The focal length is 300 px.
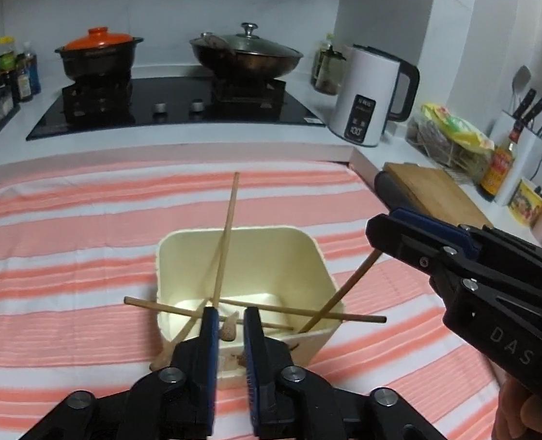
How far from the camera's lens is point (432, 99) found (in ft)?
2.647

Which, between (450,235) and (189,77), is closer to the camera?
(450,235)

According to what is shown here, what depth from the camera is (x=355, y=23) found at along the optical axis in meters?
0.916

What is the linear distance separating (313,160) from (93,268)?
1.741 feet

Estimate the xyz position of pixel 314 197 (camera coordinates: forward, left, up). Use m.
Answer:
(0.596, -0.087, 0.045)

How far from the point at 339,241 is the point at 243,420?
1.094 ft

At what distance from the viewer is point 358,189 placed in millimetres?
649

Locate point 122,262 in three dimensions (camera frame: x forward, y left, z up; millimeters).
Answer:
(384, 210, -59)

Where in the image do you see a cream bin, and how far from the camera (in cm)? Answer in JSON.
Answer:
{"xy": [315, 254], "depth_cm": 30.8}

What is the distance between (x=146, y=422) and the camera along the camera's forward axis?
0.054 meters

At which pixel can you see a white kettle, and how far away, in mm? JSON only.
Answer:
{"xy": [368, 97], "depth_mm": 645}

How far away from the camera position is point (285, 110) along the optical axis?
80.1 cm

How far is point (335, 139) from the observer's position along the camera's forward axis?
724 mm

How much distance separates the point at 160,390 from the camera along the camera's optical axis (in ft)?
0.215

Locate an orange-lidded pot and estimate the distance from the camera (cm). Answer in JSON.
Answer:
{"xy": [100, 51], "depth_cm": 56.5}

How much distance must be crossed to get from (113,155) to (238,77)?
0.409 m

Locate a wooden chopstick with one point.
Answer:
(229, 332)

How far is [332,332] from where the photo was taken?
242 mm

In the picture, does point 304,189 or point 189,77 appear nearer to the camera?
point 304,189

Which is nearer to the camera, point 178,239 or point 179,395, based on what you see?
point 179,395

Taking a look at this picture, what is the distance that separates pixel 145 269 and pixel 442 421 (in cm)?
47.3
